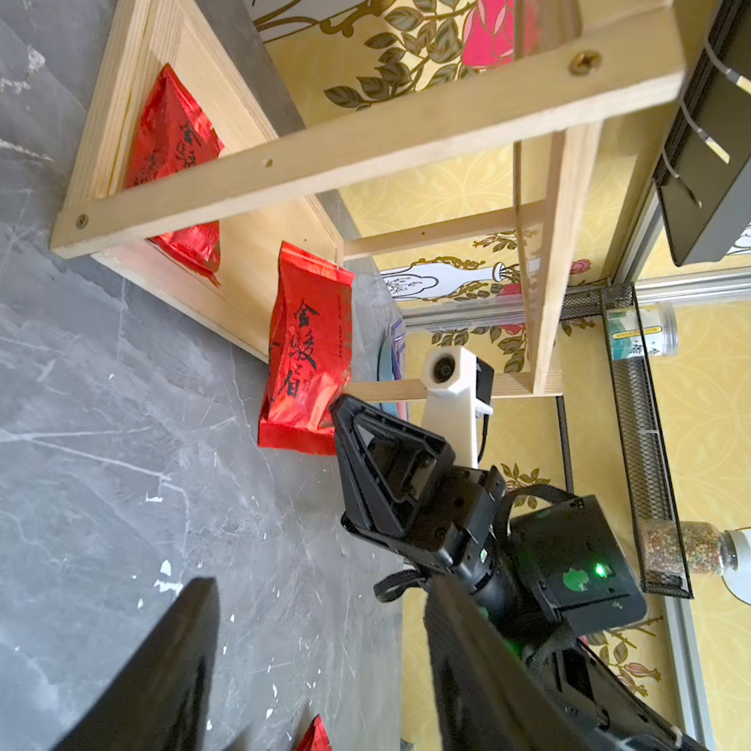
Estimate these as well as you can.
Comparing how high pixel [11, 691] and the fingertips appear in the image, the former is lower.
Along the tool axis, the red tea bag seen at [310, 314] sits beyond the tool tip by 6.3in.
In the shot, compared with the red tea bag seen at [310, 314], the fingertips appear lower.
